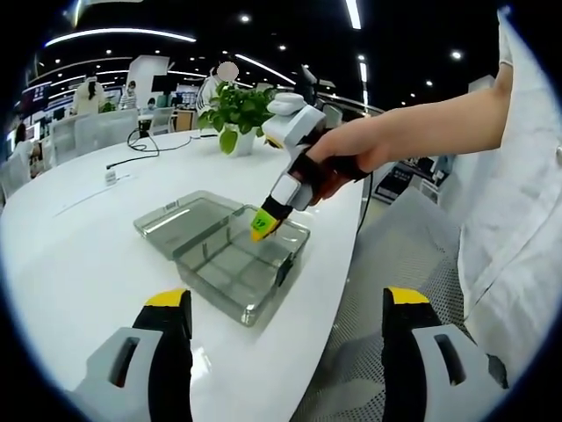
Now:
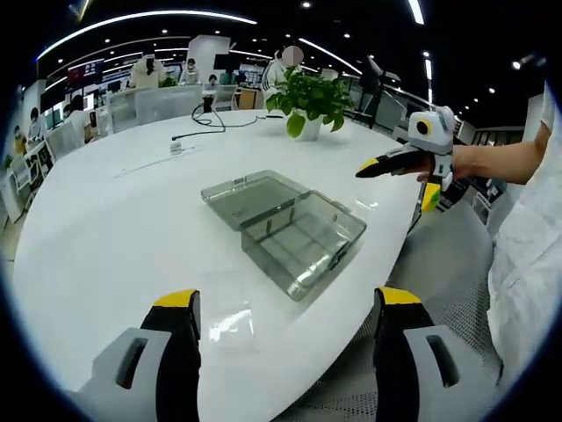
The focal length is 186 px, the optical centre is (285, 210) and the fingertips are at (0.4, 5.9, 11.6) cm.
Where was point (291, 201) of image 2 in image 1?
[225, 220]
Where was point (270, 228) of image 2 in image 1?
[206, 252]
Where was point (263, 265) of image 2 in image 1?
[205, 294]
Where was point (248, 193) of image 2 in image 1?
[183, 218]
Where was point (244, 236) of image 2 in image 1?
[179, 265]
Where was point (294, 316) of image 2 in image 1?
[249, 342]
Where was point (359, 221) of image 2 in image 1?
[301, 229]
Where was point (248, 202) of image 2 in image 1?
[182, 227]
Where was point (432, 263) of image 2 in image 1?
[389, 258]
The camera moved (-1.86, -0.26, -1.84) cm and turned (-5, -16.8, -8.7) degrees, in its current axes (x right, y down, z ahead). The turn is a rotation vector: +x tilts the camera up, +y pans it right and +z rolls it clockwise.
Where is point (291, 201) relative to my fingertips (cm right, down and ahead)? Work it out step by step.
Same point in image 1: (225, 220)
Lens distortion: too large to triangulate
Depth ≈ 29.8 cm
Right of the camera = (x − centre x) × depth / focal length = (291 − 285) × 29.8 / 186 = 1.0 cm
Down from the camera = (y − centre y) × depth / focal length = (201 − 210) × 29.8 / 186 = -1.4 cm
Offset = (right, down, depth) − fingertips = (1.0, -1.4, 29.8) − (0.4, 5.9, 11.6) = (0.6, -7.3, 18.2) cm
Between the fingers? no
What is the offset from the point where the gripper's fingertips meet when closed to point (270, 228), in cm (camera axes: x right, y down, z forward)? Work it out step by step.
Same point in image 1: (206, 252)
Lens distortion: small
Corrected for the turn = (206, 252) rotated by (5, 16.8, 8.7) degrees = (262, 225)
Shift in x = 262 − 270 = -8 px, too small to triangulate
Depth ≈ 28.6 cm
Right of the camera = (x − centre x) × depth / focal length = (270 − 285) × 28.6 / 186 = -2.3 cm
Down from the camera = (y − centre y) × depth / focal length = (228 − 210) × 28.6 / 186 = 2.8 cm
Offset = (right, down, depth) − fingertips = (-2.3, 2.8, 28.6) − (0.4, 5.9, 11.6) = (-2.7, -3.1, 17.0) cm
Between the fingers? no
